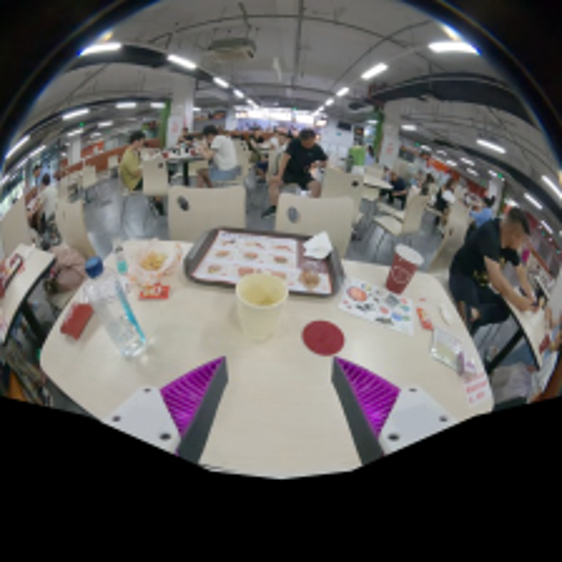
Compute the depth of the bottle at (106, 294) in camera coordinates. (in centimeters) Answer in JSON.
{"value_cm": 24.1}

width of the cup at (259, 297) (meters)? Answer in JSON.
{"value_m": 0.070}

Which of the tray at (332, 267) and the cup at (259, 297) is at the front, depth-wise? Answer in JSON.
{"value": "cup"}

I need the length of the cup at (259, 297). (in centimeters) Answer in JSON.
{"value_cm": 12.4}

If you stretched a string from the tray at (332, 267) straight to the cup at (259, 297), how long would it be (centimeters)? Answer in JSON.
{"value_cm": 26.4}

